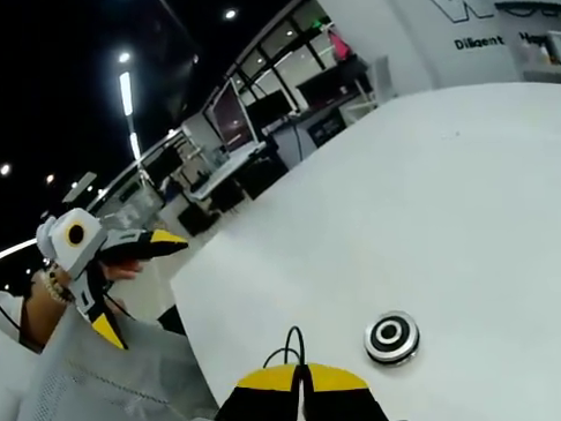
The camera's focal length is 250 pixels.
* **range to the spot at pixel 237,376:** 0.209 meters
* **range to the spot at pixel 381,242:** 0.265 meters
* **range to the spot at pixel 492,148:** 0.282 meters
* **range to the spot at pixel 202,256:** 0.564 meters
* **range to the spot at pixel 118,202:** 4.672 meters
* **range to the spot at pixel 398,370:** 0.134 meters
